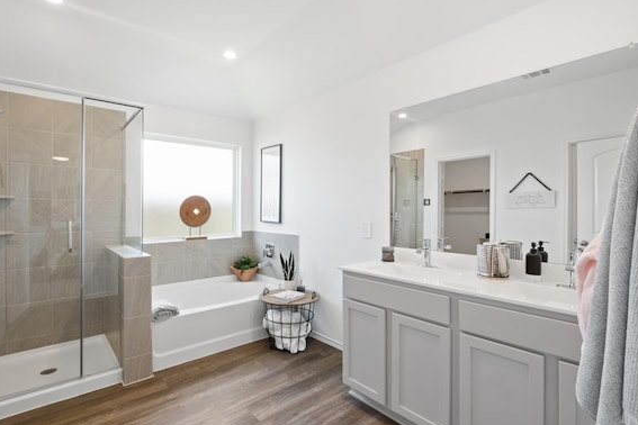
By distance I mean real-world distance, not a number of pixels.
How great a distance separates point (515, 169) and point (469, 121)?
43 centimetres

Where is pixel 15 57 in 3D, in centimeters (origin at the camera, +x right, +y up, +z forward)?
(-233, 119, 242)

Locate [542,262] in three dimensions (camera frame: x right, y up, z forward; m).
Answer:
(1.23, -0.28, 1.87)

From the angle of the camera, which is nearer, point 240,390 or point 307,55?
point 240,390

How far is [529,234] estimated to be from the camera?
1923 mm

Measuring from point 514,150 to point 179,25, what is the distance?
8.11 ft

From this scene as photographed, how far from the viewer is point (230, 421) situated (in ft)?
6.38

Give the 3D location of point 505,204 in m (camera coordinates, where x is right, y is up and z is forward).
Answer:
(1.09, 0.05, 1.99)

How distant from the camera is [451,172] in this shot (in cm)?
222

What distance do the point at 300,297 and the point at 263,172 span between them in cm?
158

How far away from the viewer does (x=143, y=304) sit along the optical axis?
2.41 meters

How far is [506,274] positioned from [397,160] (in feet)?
3.53

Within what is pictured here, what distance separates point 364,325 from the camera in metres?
2.10

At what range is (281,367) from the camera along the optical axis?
262cm

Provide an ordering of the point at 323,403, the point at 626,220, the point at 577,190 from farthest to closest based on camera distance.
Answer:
the point at 323,403
the point at 577,190
the point at 626,220

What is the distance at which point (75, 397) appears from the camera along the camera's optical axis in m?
2.14

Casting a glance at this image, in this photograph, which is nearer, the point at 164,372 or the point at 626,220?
the point at 626,220

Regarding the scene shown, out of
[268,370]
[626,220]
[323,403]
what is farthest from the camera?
[268,370]

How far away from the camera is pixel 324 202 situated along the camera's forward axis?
3.13 metres

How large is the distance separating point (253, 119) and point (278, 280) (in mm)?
1939

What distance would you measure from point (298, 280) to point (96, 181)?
2.10 metres

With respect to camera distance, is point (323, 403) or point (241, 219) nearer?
point (323, 403)

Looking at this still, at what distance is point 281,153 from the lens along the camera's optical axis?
359 cm
